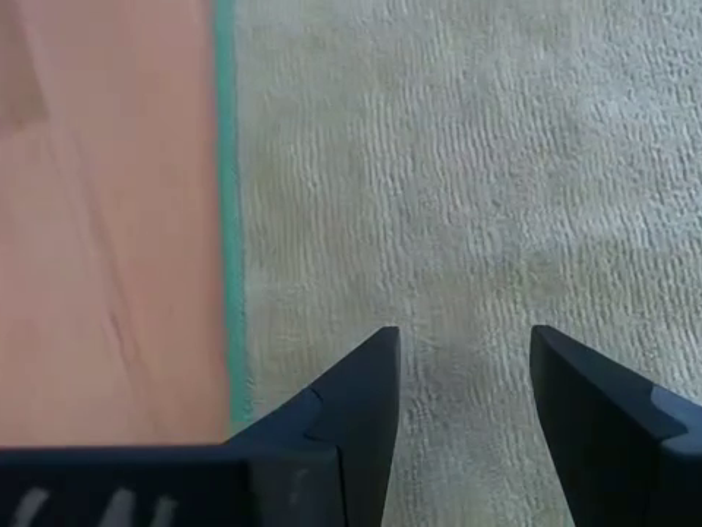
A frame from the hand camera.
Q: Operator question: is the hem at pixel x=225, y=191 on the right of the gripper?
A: no
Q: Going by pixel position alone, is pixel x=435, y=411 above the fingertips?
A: no
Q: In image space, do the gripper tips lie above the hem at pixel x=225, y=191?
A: no
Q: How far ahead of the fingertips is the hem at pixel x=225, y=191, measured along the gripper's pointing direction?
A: 3.9 cm
